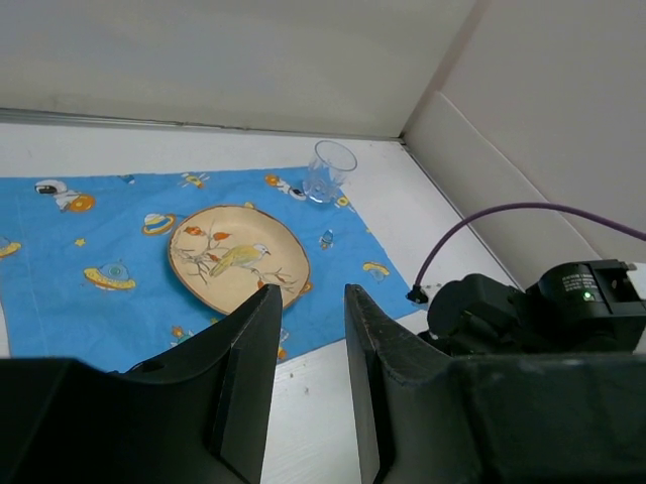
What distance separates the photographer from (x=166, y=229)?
1.806 feet

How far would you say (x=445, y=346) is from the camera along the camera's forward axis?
1.304 feet

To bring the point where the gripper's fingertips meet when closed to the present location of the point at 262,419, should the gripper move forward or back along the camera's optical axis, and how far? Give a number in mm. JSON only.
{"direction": "back", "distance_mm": 35}

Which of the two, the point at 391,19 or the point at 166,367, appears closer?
the point at 166,367

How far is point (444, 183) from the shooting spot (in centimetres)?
101.8

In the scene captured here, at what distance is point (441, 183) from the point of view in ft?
3.373

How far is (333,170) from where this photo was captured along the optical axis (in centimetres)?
70.6

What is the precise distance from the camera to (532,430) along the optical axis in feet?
0.100

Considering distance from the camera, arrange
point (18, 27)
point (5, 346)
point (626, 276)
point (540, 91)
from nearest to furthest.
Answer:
point (626, 276)
point (5, 346)
point (18, 27)
point (540, 91)

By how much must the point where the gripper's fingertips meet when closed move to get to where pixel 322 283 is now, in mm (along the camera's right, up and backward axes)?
(1, -40, -466)

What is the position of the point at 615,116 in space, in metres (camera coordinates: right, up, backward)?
(0.524, 0.238, -0.707)

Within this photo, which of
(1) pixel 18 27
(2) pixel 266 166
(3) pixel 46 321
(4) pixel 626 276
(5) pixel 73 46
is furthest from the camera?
(2) pixel 266 166

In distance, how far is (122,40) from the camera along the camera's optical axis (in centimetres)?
59.8

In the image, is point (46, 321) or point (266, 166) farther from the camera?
point (266, 166)

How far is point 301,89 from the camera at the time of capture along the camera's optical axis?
0.826 m

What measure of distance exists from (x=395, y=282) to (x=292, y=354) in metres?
0.249

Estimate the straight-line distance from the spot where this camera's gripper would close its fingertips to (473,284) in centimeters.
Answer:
26.2

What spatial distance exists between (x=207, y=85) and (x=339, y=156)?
27.6 centimetres

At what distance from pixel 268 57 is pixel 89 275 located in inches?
19.87

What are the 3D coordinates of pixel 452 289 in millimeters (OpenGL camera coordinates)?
(124, -41, -385)

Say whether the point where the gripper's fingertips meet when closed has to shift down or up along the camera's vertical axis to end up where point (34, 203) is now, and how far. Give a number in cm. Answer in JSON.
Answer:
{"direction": "up", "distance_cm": 7.4}

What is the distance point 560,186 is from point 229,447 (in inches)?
35.08

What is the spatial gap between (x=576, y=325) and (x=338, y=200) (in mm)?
506

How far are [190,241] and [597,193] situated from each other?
0.739 metres

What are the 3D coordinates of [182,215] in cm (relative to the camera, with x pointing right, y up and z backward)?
(-21.2, 4.8, -58.1)

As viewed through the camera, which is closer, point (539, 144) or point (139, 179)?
point (139, 179)

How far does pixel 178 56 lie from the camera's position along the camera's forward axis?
65.6 centimetres
